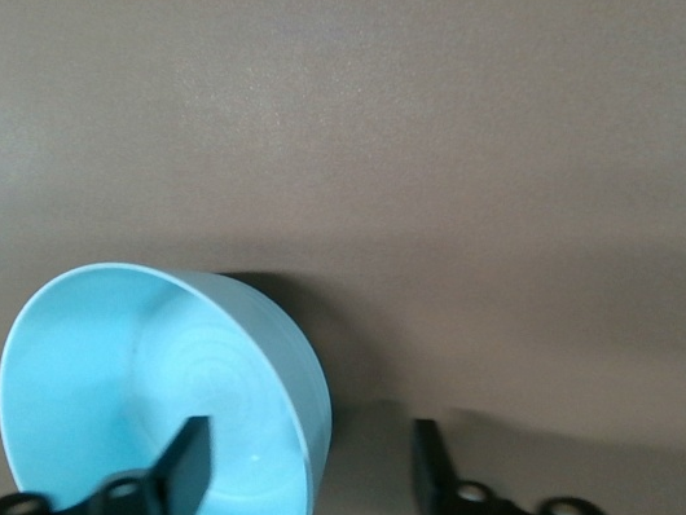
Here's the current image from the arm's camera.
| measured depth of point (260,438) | 19.2 cm |
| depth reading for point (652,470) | 14.7 cm |
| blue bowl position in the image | (124,387) |
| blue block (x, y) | not found |
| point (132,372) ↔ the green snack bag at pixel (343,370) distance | not in this picture |
